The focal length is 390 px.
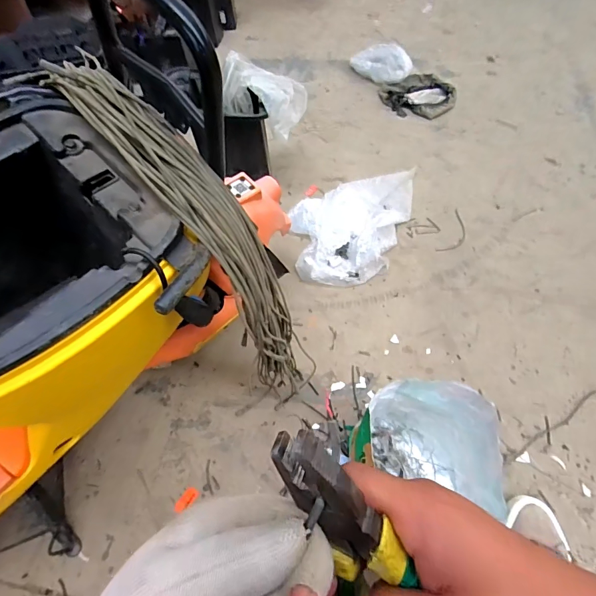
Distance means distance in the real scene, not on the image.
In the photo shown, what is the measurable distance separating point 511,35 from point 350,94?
2.956 ft

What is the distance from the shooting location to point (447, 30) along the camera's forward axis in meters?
1.922

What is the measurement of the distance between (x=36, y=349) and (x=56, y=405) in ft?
0.605

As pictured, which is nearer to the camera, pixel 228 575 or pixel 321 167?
pixel 228 575

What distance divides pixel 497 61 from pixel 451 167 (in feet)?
2.634

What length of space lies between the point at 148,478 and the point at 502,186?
1277 mm

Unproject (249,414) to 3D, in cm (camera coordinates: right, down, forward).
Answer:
(-10.7, 25.7, 86.8)

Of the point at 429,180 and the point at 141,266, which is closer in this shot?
the point at 141,266

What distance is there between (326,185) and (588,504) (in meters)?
1.067

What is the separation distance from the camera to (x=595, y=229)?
107.1cm

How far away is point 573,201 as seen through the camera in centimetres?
116.8

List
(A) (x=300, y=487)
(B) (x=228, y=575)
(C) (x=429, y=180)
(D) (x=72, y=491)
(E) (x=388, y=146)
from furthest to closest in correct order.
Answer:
(E) (x=388, y=146), (C) (x=429, y=180), (D) (x=72, y=491), (A) (x=300, y=487), (B) (x=228, y=575)

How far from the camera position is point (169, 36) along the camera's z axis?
58.51 inches

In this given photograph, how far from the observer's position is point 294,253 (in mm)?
1122

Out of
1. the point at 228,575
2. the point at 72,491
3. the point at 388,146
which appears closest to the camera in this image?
the point at 228,575

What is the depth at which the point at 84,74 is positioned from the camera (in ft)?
1.446

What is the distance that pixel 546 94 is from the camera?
150.1 centimetres

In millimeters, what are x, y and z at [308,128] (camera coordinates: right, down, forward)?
(40, -661, 1528)

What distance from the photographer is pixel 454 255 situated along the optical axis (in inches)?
43.13

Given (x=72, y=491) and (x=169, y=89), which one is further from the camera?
(x=72, y=491)

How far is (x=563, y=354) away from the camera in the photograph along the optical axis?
87.5 centimetres

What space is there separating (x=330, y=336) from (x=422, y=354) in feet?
0.724

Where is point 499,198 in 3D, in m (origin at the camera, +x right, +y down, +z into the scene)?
(0.622, -0.306, 1.209)
